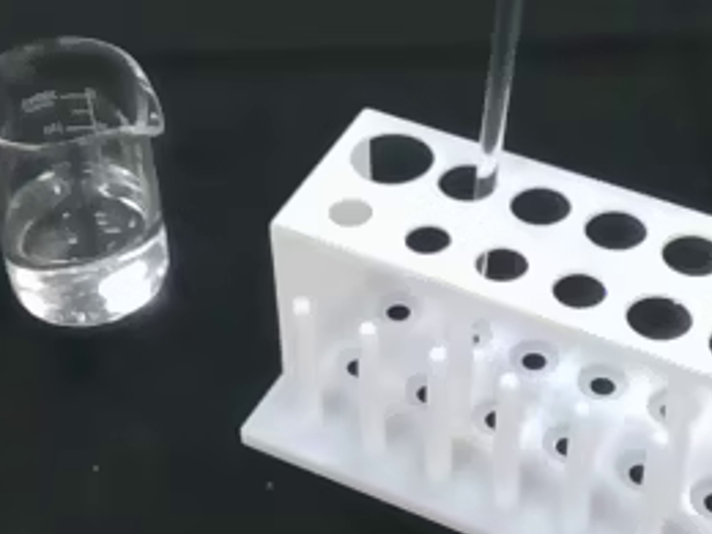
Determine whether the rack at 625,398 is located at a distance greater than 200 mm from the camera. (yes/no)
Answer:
yes
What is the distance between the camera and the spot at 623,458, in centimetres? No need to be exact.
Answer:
58 cm
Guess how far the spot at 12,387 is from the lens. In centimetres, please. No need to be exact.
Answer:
66 cm
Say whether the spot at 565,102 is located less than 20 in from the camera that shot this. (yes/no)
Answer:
no
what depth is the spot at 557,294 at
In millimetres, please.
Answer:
573 mm
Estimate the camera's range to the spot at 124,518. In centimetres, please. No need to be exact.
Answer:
61 cm
